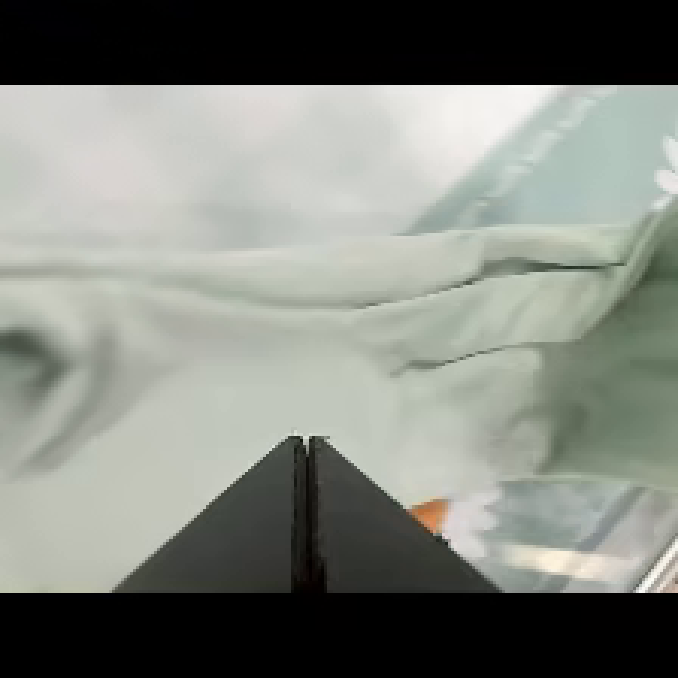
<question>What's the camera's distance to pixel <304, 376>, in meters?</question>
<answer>0.373 meters</answer>
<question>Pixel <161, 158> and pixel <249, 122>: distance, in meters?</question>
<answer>0.045 meters</answer>
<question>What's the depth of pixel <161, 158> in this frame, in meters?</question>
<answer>0.313 meters</answer>
